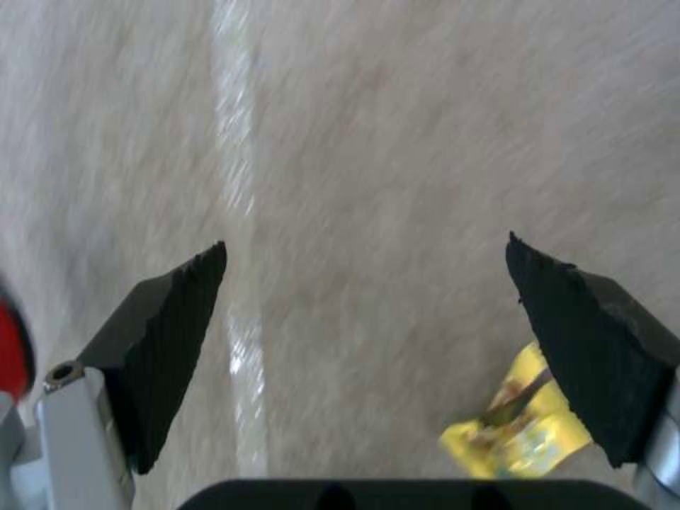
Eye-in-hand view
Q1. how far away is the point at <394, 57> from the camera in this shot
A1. ~23.4 centimetres

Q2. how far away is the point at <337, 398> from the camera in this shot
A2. ~30.7 centimetres

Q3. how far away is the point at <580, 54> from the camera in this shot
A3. ~18.9 centimetres

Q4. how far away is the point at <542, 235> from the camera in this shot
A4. ~21.3 centimetres

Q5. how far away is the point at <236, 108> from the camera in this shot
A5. ~30.3 centimetres

